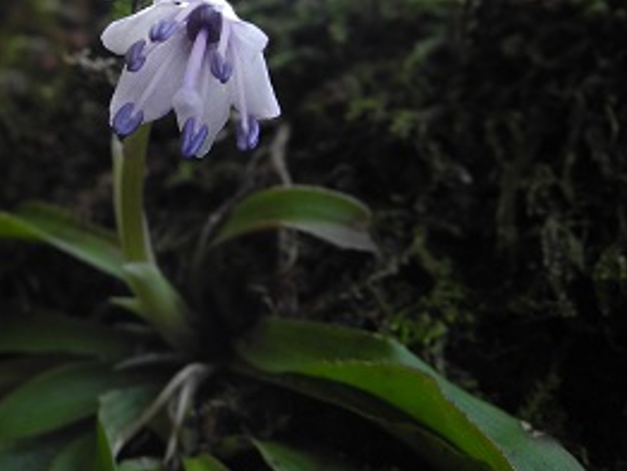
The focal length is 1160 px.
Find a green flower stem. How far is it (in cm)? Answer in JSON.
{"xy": [142, 249], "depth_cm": 13.6}
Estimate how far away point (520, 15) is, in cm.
15.0
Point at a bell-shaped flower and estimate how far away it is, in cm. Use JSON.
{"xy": [192, 70], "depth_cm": 11.2}
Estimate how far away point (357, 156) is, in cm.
15.1
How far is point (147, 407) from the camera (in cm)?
13.2
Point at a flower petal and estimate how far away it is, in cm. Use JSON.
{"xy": [154, 80], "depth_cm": 11.5}
